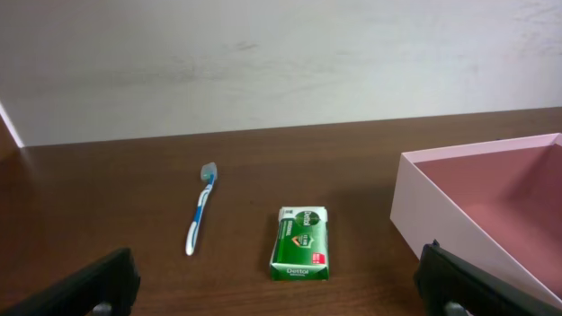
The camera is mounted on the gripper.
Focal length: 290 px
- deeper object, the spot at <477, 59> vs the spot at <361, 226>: The spot at <477, 59>
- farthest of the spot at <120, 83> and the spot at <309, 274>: The spot at <120, 83>
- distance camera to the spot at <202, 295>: 28 cm
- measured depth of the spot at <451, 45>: 56 cm
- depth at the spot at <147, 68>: 56 cm
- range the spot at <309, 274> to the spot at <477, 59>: 56 cm
